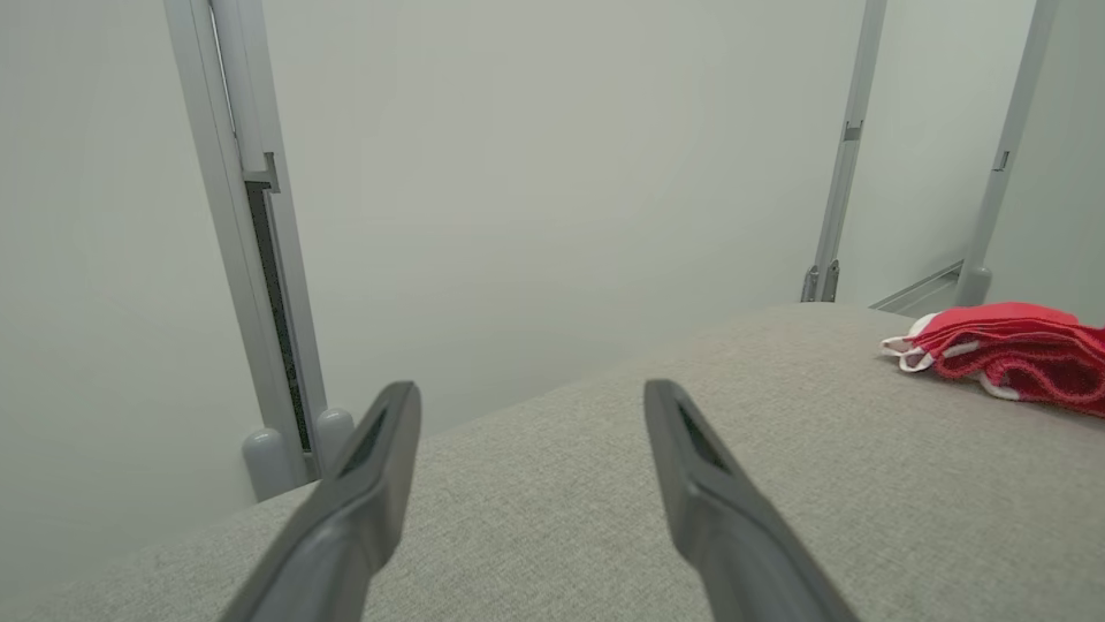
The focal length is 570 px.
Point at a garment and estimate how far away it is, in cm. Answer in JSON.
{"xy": [1050, 362], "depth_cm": 34.0}
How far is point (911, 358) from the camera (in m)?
0.391
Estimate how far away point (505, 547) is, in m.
0.244
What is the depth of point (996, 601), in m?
0.208
